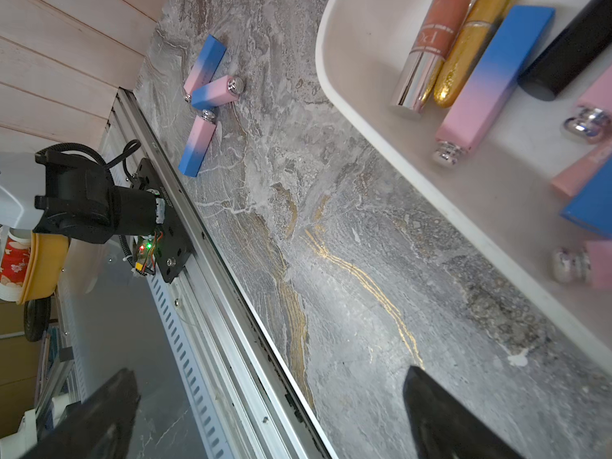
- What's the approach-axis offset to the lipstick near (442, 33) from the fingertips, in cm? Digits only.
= 13.4
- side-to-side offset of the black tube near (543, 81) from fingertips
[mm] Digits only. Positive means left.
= -135
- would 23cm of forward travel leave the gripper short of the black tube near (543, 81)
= nope
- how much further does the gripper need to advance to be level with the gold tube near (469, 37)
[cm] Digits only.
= 12.7
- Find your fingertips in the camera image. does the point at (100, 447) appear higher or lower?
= lower
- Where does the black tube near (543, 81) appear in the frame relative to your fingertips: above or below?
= above
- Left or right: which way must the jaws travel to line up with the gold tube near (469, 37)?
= right
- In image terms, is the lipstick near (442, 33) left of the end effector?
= nope
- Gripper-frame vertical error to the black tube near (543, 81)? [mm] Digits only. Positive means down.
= -87
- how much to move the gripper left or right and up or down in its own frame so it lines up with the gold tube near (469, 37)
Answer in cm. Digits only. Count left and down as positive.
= (-11.1, -10.8)
